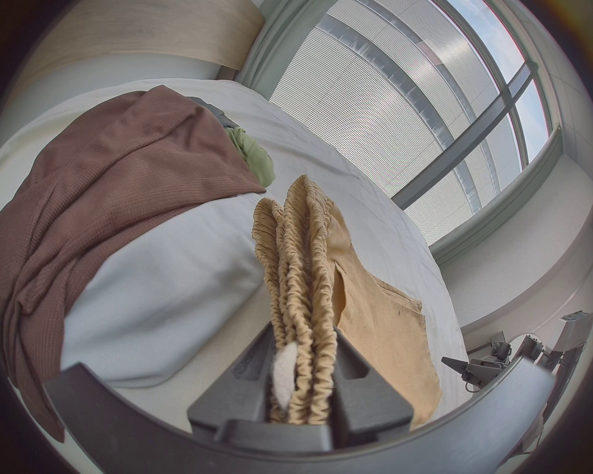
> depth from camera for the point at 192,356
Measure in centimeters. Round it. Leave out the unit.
9
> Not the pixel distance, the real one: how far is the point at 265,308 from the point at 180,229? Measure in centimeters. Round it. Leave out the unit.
11
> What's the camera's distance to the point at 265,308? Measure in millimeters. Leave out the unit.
155
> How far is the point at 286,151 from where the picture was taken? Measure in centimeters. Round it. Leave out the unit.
41
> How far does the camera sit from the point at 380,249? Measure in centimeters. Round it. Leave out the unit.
40
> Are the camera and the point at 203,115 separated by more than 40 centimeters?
no
